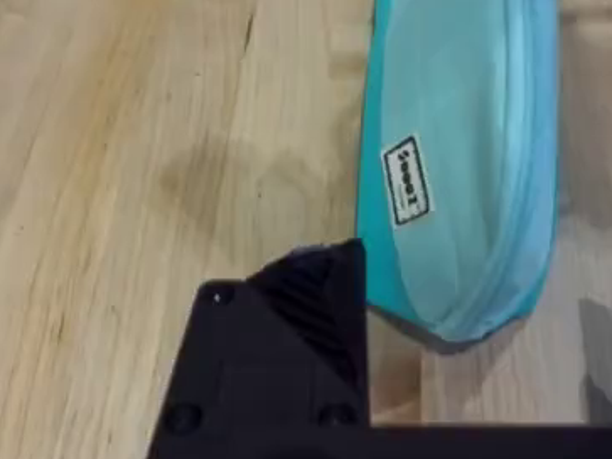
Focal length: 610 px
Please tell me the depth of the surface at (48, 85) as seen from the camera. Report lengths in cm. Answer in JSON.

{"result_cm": 32.0}

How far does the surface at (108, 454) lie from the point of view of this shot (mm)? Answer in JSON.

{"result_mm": 238}

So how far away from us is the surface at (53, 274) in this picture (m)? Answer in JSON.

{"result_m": 0.273}

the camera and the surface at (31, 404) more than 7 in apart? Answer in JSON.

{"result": true}

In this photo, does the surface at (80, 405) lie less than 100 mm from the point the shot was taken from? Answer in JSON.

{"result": false}

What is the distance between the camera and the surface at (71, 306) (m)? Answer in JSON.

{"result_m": 0.266}

